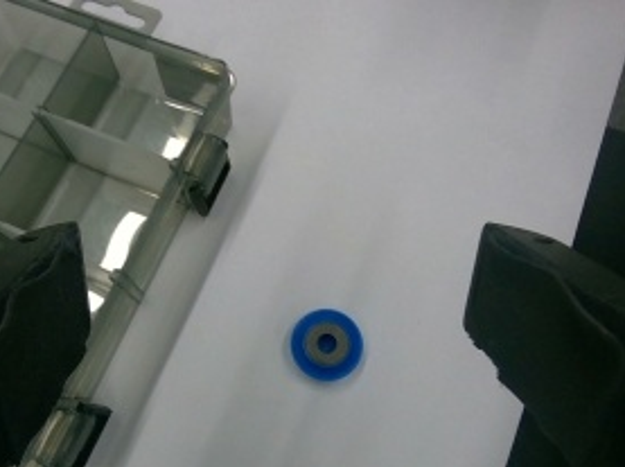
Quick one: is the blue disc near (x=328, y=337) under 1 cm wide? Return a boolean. false
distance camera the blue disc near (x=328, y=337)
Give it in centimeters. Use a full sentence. From where the picture was taken, the blue disc near (x=328, y=337) is about 20.3 cm away.
